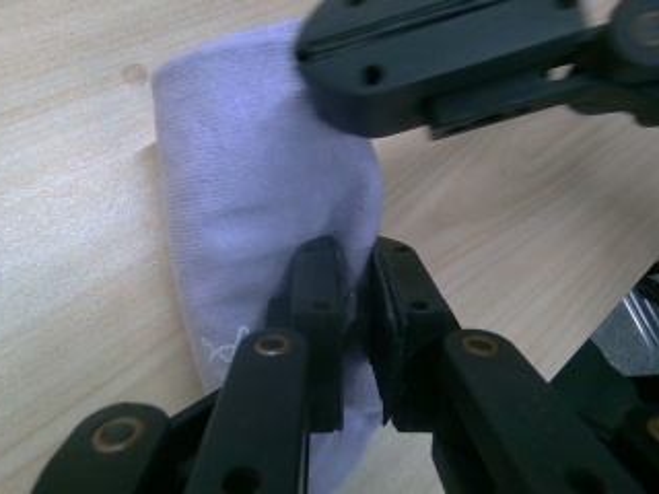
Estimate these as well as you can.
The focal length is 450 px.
Tell me how far into the scene point (414, 31) sits, measured from the camera. Give it in centimetres.
Answer: 6.2 cm
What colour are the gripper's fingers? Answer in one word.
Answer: Black
Which one is closer to the lens, point (188, 369) or the cloth located at (264, 186), in this image?
Answer: the cloth located at (264, 186)
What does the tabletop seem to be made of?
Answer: Light wood or wood-effect laminate
Please report the distance between the lens and point (188, 161). Give it in centimetres.
Answer: 7.7 cm
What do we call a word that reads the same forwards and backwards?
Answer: A word that reads the same in both directions is called a palindrome.
Give the 3D distance separating the cloth located at (264, 186) and point (188, 369). Give it in centimetres.
Answer: 5.7 cm
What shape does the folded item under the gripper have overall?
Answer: Roughly a long rectangle
